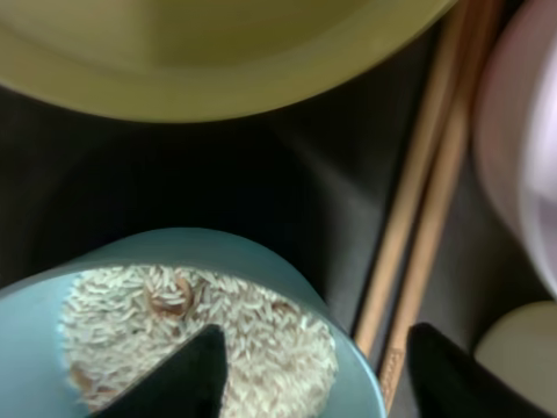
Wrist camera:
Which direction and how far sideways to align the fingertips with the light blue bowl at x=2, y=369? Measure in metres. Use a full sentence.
The left-right offset of the light blue bowl at x=2, y=369 with respect to the end effector is 0.085 metres left.

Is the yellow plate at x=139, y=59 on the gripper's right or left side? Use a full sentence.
To grasp the yellow plate at x=139, y=59, the jaws have to slide left.

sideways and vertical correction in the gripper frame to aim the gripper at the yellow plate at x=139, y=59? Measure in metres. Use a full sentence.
Aligning the claw with the yellow plate at x=139, y=59 in the end effector's frame takes 0.048 metres left and 0.064 metres up.

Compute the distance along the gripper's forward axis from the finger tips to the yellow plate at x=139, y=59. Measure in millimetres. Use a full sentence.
Measured along the approach axis, the fingertips are short of the yellow plate at x=139, y=59 by 41 millimetres.

